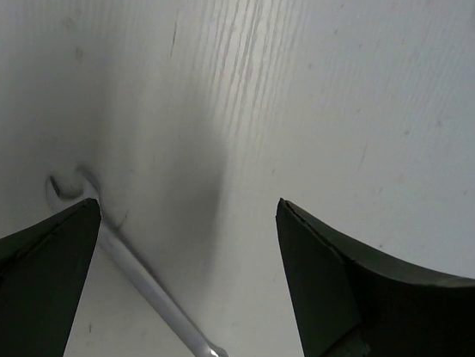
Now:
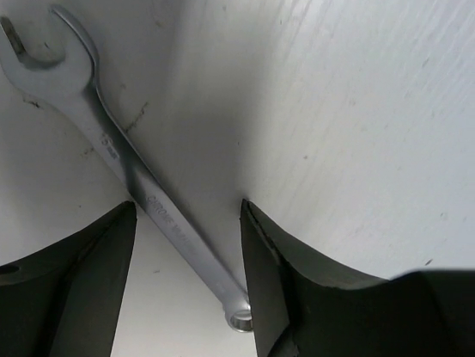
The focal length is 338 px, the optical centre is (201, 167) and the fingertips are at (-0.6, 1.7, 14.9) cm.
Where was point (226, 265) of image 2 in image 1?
[194, 323]
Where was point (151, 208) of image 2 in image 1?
[136, 280]
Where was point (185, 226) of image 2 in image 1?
[160, 292]
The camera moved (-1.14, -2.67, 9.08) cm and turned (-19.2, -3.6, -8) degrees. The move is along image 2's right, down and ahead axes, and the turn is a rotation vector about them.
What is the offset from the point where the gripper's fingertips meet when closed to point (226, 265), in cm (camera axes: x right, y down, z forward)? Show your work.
Same point in image 1: (194, 323)
Lens distortion: small
Without the rotation = (194, 323) rotated by (19.2, 3.6, 8) degrees = (203, 199)
Parallax in y = 199 - 265 = -66 px
Pixels from centre = 199 - 167 = 32 px
Depth = (focal length * move down - pixels from centre * move ahead) / parallax = (338 * (-2.67) - 32 * 9.08) / (-66) = (-902.46 - 290.56) / (-66) = -1193.02 / (-66) = 18.1 cm
Right of the camera = (x - centre x) * depth / focal length = (226 - 201) * 18.1 / 338 = 1.3 cm
Down from the camera = (y - centre y) * depth / focal length = (265 - 167) * 18.1 / 338 = 5.2 cm
From the fingertips = (right, down, depth) - fingertips = (1.3, 5.2, 18.1) - (-0.6, 1.7, 14.9) = (1.9, 3.5, 3.2) cm
Would closing now pinch that exact spot? no
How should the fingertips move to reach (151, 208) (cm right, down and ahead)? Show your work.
Same point in image 1: (136, 280)
Lens distortion: small
Without the rotation = (136, 280) rotated by (19.2, 3.6, 8) degrees = (154, 155)
Parallax in y = 155 - 208 = -53 px
Pixels from centre = 155 - 167 = -12 px
Depth = (focal length * move down - pixels from centre * move ahead) / parallax = (338 * (-2.67) - (-12) * 9.08) / (-53) = (-902.46 - (-108.96)) / (-53) = -793.5 / (-53) = 15.0 cm
Right of the camera = (x - centre x) * depth / focal length = (151 - 201) * 15.0 / 338 = -2.2 cm
Down from the camera = (y - centre y) * depth / focal length = (208 - 167) * 15.0 / 338 = 1.8 cm
From the fingertips = (right, down, depth) - fingertips = (-2.2, 1.8, 15.0) - (-0.6, 1.7, 14.9) = (-1.6, 0.1, 0.1) cm
Would closing now pinch that exact spot? yes
